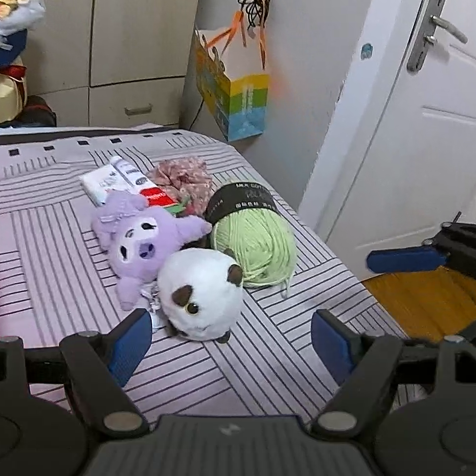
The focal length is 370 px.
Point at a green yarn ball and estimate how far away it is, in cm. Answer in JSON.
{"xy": [253, 242], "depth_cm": 33.3}
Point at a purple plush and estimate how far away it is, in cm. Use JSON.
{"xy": [138, 244], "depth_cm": 32.3}
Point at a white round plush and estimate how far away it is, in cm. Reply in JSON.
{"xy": [200, 296], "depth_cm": 26.8}
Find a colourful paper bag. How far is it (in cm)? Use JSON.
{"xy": [234, 85], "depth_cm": 77.9}
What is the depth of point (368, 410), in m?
0.060
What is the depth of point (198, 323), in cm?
27.1
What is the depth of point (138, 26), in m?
0.980
